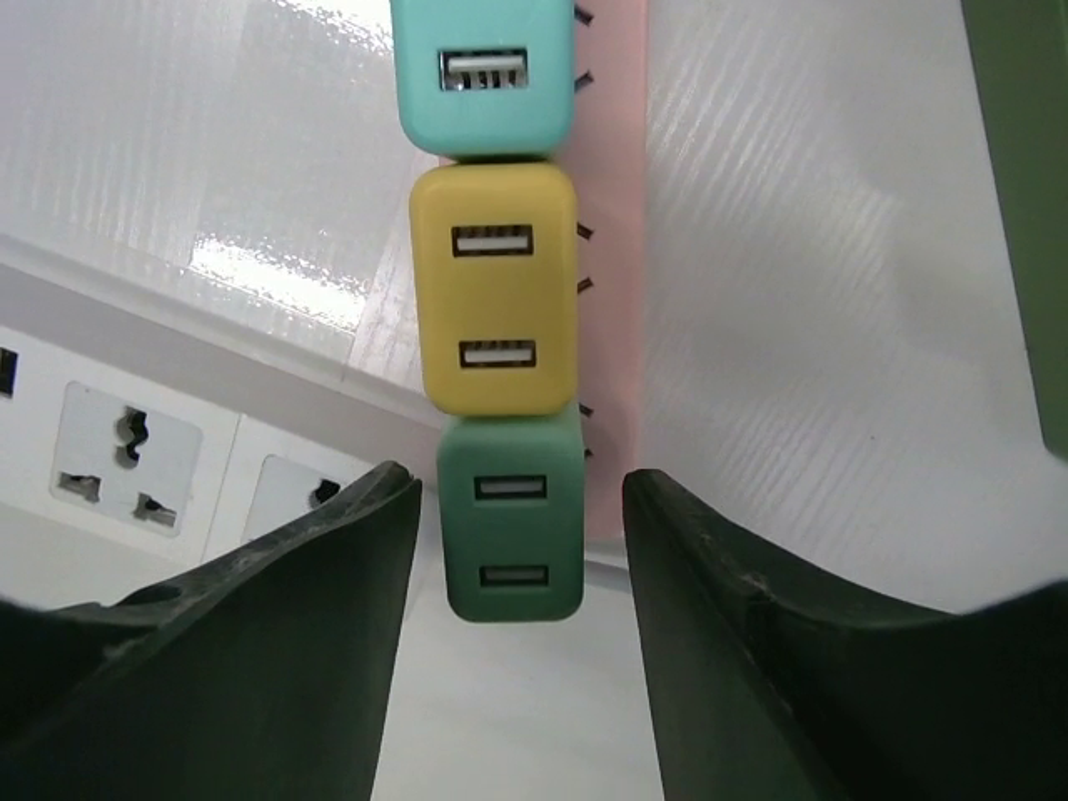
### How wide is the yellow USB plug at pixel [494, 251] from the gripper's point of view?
Somewhere near 0.025 m.

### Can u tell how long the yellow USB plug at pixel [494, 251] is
0.039 m, roughly.

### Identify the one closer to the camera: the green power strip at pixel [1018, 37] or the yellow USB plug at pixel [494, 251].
Looks like the yellow USB plug.

